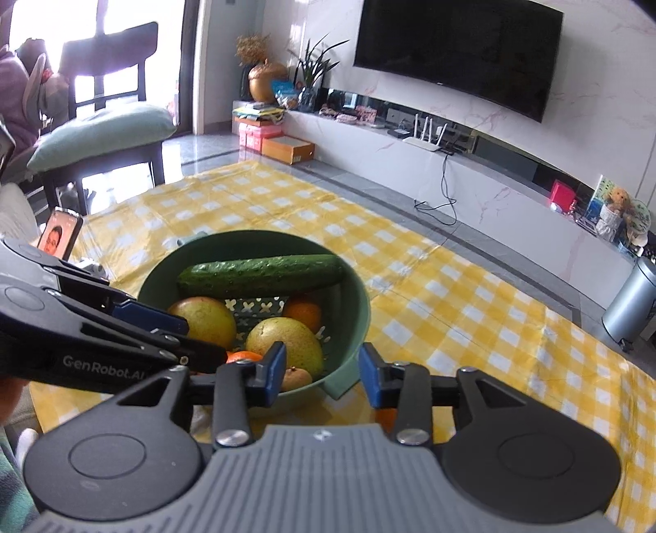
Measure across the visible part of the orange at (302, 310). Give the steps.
Real size ≈ 3.8 cm
Opposite edges: (286, 301), (321, 320)
Size in pixels = √((321 - 286)² + (320 - 301)²) = 40 px
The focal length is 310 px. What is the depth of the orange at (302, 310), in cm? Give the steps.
Depth = focal length · real size / size in pixels = 310 · 3.8 / 40 = 29.4 cm
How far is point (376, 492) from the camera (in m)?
0.040
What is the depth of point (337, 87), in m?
1.922
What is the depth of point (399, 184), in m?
1.705
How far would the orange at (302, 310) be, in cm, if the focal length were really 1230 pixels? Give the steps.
Depth = focal length · real size / size in pixels = 1230 · 3.8 / 40 = 116.8 cm
